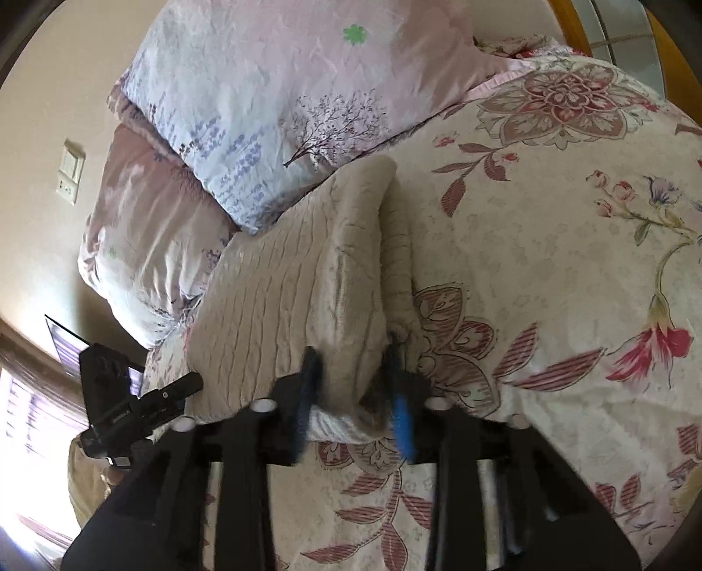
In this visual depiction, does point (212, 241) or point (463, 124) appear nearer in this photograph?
point (463, 124)

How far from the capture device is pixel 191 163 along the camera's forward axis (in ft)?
1.01

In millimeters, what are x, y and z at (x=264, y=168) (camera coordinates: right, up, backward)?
(-105, 144, -300)

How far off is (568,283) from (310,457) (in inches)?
7.21

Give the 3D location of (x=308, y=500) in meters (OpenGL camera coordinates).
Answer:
(-0.026, -0.136, -0.130)

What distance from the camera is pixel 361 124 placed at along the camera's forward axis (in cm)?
25.4

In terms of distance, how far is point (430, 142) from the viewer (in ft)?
0.77

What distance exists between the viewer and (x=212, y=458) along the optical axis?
6.3 centimetres

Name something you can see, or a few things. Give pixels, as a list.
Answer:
- wall switch [70, 171]

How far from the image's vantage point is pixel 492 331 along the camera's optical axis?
4.74 inches

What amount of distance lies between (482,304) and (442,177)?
12.0 cm

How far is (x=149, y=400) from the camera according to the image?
170 mm

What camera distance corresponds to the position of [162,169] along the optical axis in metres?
0.32

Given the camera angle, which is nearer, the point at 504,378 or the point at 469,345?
the point at 504,378

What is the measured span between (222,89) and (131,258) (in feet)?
1.08

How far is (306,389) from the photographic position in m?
0.09

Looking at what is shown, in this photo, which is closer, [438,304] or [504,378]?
[504,378]

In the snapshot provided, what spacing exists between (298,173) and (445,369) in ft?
0.91
